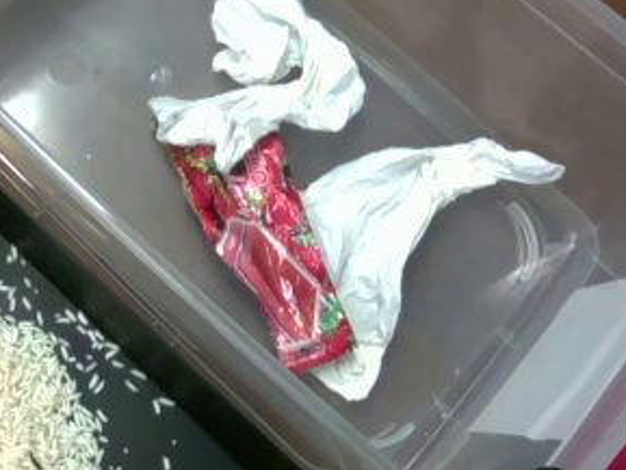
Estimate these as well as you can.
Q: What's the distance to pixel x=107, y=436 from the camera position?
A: It's about 28.4 centimetres away.
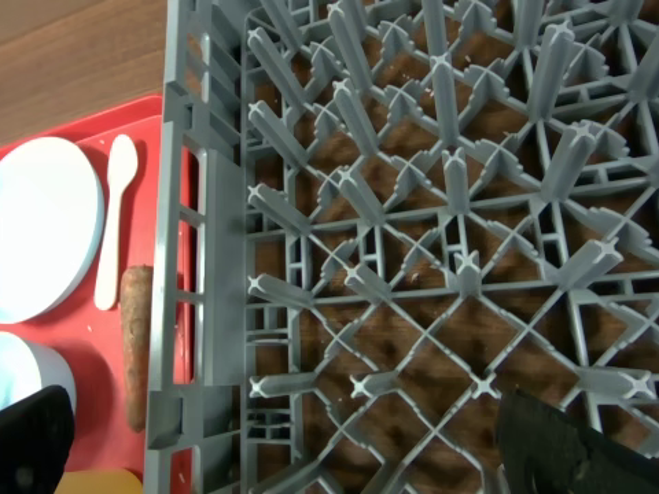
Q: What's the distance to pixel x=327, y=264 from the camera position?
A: It's about 29.7 centimetres away.
